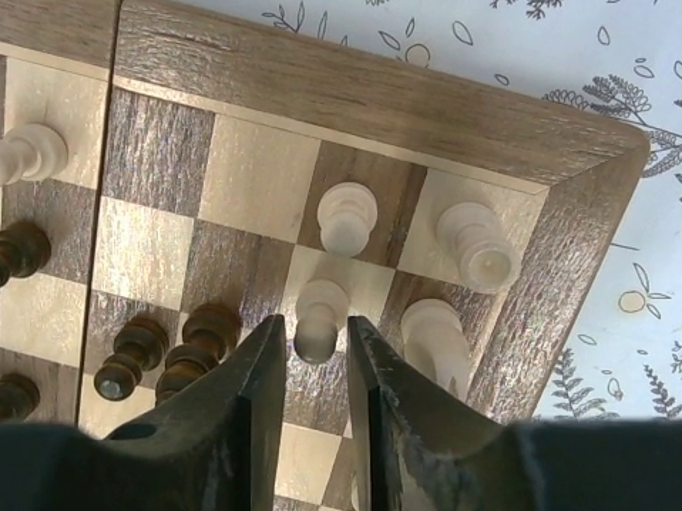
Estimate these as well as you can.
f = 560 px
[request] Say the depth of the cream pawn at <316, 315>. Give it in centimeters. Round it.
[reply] 14 centimeters
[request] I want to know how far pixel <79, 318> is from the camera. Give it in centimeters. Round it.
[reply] 17 centimeters
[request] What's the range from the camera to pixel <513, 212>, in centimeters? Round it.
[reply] 16 centimeters
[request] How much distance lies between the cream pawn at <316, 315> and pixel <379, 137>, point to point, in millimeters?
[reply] 50 millimeters
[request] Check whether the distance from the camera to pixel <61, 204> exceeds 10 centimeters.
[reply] yes
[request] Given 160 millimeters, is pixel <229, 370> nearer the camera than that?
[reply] yes
